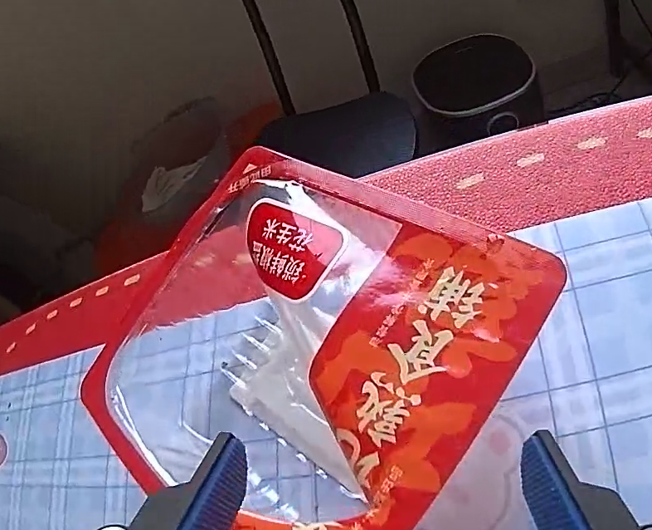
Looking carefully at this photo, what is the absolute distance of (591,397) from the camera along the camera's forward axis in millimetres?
142

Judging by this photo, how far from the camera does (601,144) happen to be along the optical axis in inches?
7.32

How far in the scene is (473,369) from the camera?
11.8 centimetres

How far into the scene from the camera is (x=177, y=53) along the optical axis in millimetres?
936

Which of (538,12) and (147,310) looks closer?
(147,310)

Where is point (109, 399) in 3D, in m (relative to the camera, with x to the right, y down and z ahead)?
(-0.082, 0.048, 0.174)

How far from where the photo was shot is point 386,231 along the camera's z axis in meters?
0.15

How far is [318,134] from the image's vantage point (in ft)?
2.53

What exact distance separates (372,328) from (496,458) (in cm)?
6.1

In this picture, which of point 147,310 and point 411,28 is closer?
point 147,310

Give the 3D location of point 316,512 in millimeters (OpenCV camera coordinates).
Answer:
(-5, 86, 165)

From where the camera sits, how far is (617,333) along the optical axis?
0.484ft

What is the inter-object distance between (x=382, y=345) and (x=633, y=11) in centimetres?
112.1

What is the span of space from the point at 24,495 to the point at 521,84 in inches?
37.13

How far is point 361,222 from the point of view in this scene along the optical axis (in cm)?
15.6

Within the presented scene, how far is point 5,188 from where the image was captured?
1077 mm

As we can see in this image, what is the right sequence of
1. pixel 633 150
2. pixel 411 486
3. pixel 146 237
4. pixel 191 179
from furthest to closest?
pixel 146 237 > pixel 191 179 > pixel 633 150 > pixel 411 486

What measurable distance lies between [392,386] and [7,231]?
1.23 m

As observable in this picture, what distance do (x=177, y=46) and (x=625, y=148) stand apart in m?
0.94

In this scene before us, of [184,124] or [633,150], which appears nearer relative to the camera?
[633,150]

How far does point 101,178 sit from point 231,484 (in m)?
1.18

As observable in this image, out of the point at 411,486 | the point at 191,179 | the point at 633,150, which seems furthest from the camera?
the point at 191,179

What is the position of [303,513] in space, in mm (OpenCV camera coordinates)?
(-10, 88, 167)
